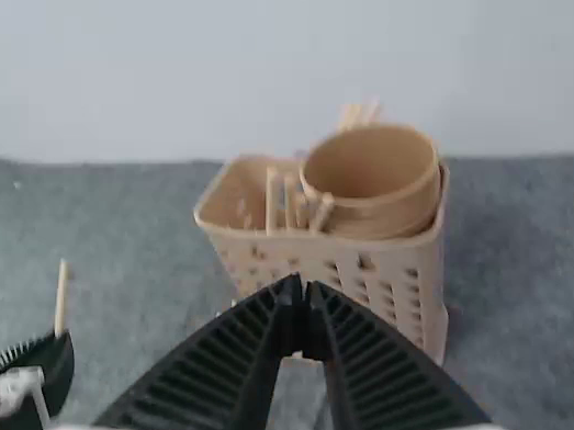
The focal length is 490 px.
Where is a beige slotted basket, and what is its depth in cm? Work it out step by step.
Position in the image: (394, 276)
Edge pixels: (218, 253), (442, 263)
Apparent size = sqrt((442 - 218)**2 + (263 - 253)**2) = 224 px
Actual size ~ 14.3 cm
Distance from the camera = focal length * actual size / apparent size = 490 * 14.3 / 224 = 31.3 cm
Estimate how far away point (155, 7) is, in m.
0.492
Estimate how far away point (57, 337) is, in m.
0.324
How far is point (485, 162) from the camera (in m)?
0.529
